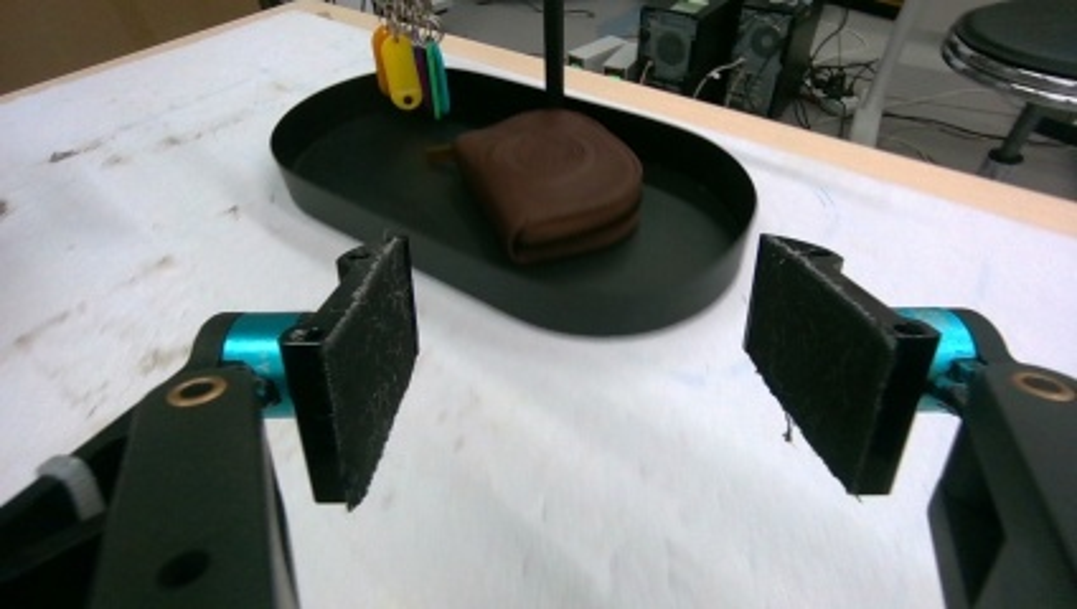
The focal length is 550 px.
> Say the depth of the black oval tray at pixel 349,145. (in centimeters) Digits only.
38
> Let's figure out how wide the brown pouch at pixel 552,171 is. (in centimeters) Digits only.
8
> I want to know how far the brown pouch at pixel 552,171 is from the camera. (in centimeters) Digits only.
29
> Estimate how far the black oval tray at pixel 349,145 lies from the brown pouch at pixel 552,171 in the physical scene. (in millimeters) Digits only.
167
